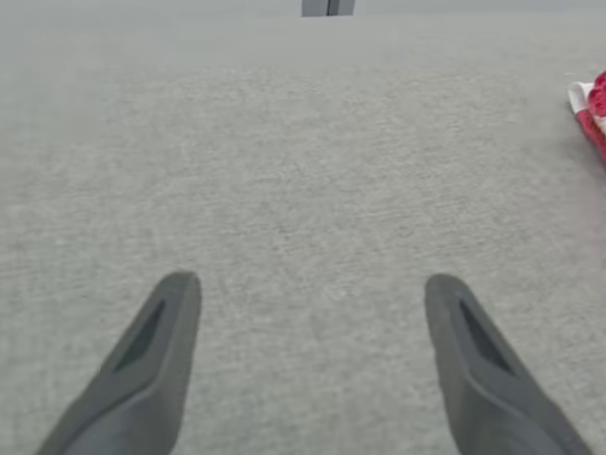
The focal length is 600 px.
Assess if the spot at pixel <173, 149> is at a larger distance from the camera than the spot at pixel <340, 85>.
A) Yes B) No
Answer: B
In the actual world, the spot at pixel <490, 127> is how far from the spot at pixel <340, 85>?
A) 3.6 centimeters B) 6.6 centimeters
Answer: B
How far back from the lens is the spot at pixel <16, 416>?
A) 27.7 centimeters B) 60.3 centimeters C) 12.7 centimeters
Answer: C
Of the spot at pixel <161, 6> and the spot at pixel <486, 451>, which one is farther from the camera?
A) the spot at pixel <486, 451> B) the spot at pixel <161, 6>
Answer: B
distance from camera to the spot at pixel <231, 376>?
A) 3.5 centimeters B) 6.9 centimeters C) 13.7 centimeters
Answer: C
